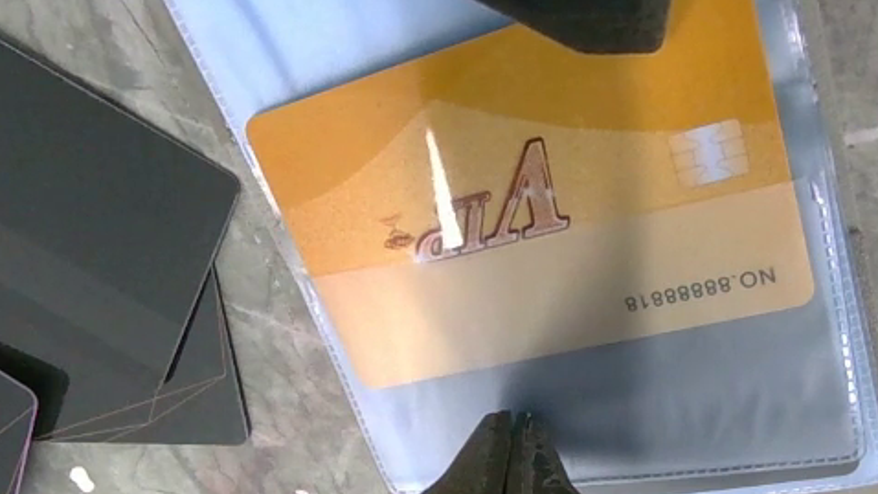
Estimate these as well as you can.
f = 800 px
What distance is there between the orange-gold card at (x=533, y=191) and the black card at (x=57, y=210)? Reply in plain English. The orange-gold card at (x=533, y=191) and the black card at (x=57, y=210) sit about 10.3 cm from each other.
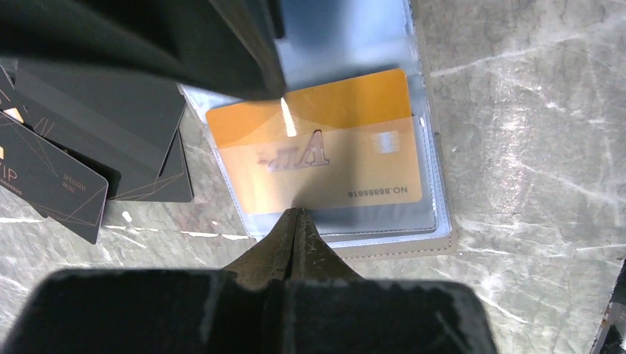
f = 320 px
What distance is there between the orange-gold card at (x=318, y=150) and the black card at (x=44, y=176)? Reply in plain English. The orange-gold card at (x=318, y=150) and the black card at (x=44, y=176) sit about 16.7 cm from each other.
